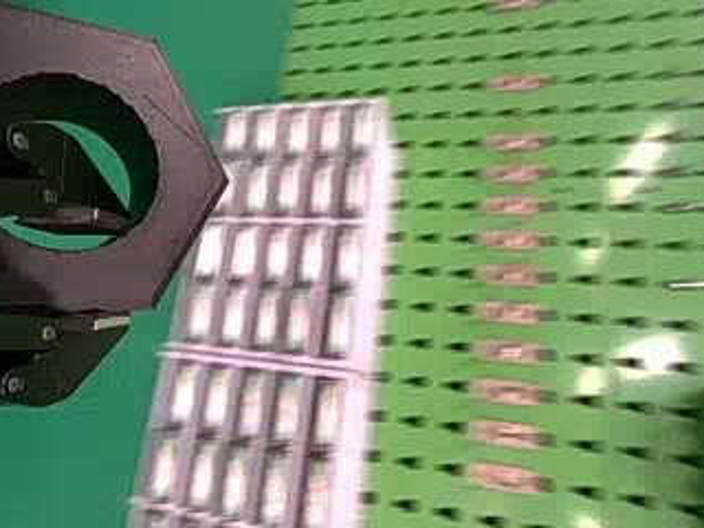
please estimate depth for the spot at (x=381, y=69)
The camera is 78.7 centimeters from the spot at (x=381, y=69).
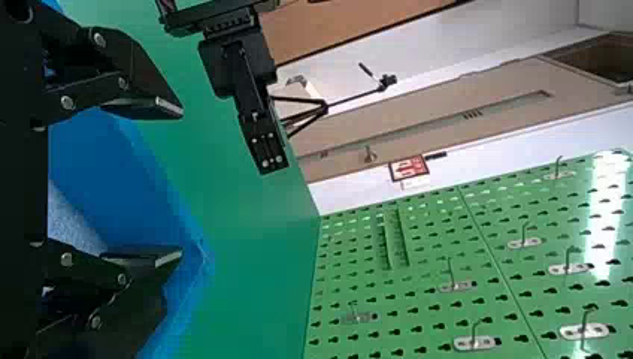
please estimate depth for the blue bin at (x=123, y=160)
The camera is 29.4 centimeters from the blue bin at (x=123, y=160).
